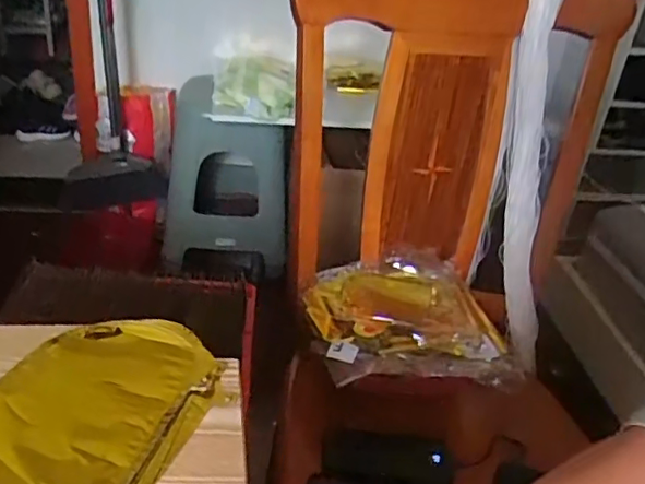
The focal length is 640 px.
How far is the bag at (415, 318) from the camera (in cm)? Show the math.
Opposite edges: (314, 338), (504, 339)
Physical size: about 27.1 cm
Size in the image = sqrt((504 - 314)^2 + (339 - 338)^2) = 190 px
Depth = focal length * physical size / size in the image = 640 * 27.1 / 190 = 91.3 cm
